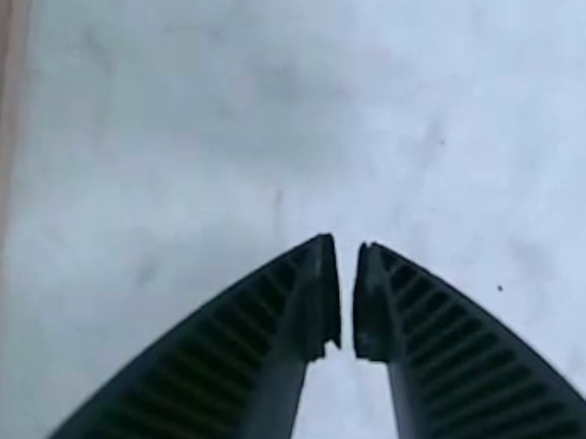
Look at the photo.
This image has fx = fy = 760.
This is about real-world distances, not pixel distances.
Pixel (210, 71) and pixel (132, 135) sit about 2 cm from each other.
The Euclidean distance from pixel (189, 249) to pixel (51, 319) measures 3 cm.
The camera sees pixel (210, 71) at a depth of 14 cm.
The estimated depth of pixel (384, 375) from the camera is 16 cm.
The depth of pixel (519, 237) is 15 cm.
